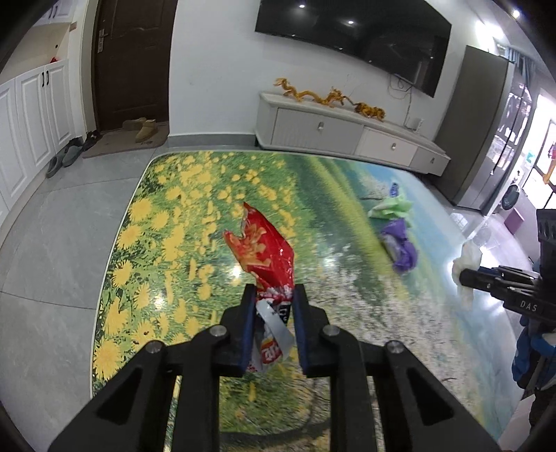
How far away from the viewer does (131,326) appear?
0.13m

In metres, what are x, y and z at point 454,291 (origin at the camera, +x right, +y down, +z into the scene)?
(0.250, 0.080, 0.211)

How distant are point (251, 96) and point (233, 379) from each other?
142.1 centimetres

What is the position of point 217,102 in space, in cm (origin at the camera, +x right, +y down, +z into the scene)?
(-37.1, -83.5, 113.5)

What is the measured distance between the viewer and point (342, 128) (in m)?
1.15

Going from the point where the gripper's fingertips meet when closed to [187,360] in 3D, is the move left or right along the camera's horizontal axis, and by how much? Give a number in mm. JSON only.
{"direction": "left", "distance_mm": 29}

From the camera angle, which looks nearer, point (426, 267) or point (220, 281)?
point (220, 281)

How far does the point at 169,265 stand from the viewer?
0.590ft

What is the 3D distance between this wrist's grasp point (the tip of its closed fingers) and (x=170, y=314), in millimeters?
92

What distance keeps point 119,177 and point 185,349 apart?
1342 millimetres

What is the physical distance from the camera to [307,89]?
1.17m

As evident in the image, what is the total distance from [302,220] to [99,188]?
125.7 cm

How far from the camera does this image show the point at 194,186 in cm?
26.5

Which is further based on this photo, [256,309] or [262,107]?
[262,107]

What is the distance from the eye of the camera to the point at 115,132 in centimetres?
138.8

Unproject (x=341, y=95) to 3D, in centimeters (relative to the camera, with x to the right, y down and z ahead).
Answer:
(46.5, -97.5, 121.3)

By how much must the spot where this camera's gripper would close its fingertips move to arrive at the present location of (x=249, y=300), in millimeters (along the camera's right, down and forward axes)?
(-12, -3, -33)

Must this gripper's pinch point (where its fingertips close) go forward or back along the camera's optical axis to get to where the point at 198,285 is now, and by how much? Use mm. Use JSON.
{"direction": "forward", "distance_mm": 42}

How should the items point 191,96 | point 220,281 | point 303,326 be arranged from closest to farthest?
1. point 303,326
2. point 220,281
3. point 191,96

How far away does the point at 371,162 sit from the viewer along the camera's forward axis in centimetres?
140.6

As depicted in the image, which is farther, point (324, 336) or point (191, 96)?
point (191, 96)

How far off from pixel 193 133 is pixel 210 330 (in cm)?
148.1

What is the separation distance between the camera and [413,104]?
131.8cm

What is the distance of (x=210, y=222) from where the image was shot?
22.6 cm

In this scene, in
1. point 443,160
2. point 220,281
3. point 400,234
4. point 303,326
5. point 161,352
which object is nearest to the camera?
point 161,352

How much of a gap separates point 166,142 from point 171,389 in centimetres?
164.8

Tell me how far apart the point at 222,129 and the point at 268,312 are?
4.730 ft
